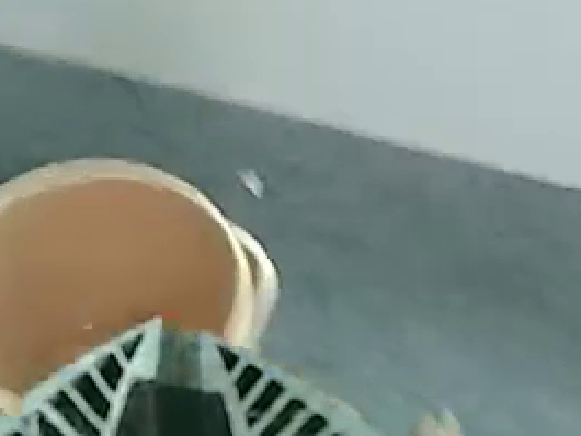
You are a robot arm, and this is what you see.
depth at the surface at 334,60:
47.1 cm
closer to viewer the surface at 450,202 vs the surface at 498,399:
The surface at 498,399
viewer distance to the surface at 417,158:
50.5 cm
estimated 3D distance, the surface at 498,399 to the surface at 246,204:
14.9 cm
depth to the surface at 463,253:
46.9 cm
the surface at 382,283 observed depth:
45.8 cm
